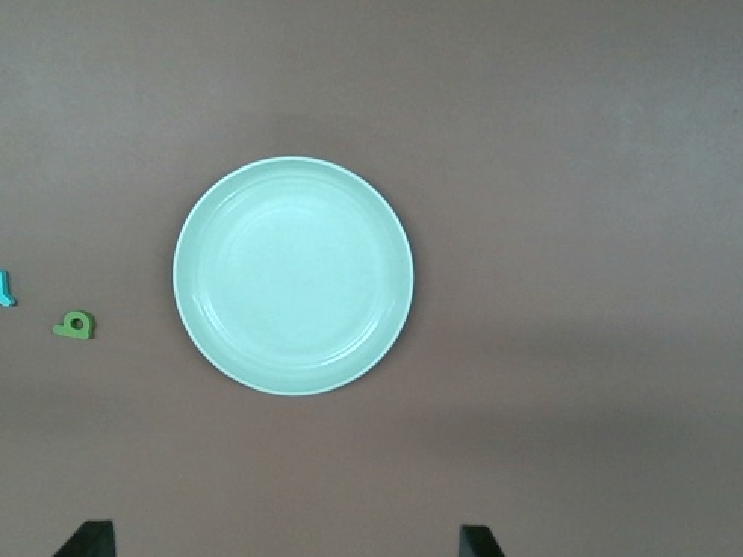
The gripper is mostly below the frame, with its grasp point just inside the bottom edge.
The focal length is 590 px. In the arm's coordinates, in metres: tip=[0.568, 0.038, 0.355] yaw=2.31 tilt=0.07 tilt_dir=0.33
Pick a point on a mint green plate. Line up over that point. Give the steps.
Mint green plate: at (294, 273)
Going straight down, the gripper lands at: (325, 320)
Offset right in the picture ≈ -0.026 m
Offset up in the picture ≈ 0.041 m
Picture right, in the arm's axes = (cos(yaw), sin(yaw)) = (cos(2.31), sin(2.31)) = (-0.674, 0.739)
Picture up, in the arm's axes = (-sin(yaw), cos(yaw)) = (-0.739, -0.674)
Move = offset right × picture right + offset up × picture up = -0.026 × (-0.674, 0.739) + 0.041 × (-0.739, -0.674) = (-0.013, -0.047) m
New position = tip + move = (0.568, 0.038) + (-0.013, -0.047) = (0.555, -0.009) m
Length of the move = √((-0.013)² + (-0.047)²) = 0.049 m
Lined up before the move (within 0.02 m)? 0.049 ≥ 0.02, so no
